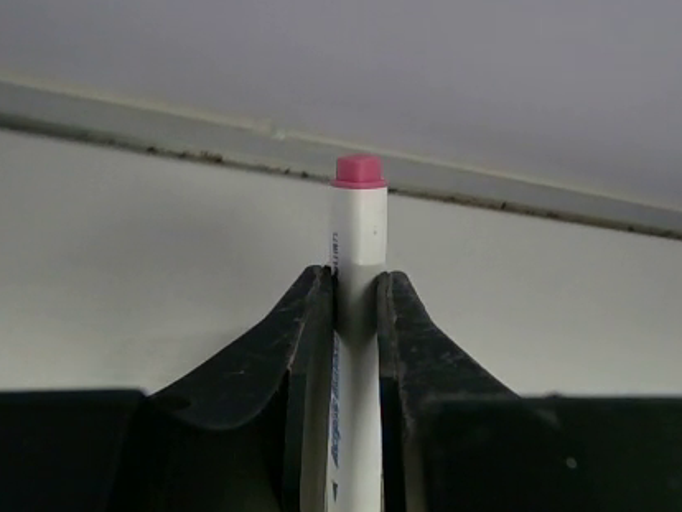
does the magenta-tipped pen near (358, 239) sit closer to the lens than the point at (2, 333) does
Answer in JSON.
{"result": true}
does the point at (481, 445) sit closer to the lens than the point at (308, 372) does
Answer in JSON.
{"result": true}
does the point at (633, 390) sit closer to the lens than the point at (242, 89) does
Answer in JSON.
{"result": false}
Length of the straight line joining the magenta-tipped pen near (358, 239) and the point at (242, 89)? Report lengths in cm. Answer in JSON.
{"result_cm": 28.2}
How far is the point at (308, 372) from the point at (633, 390)? Report lengths in cm. Answer in JSON.
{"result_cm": 44.9}
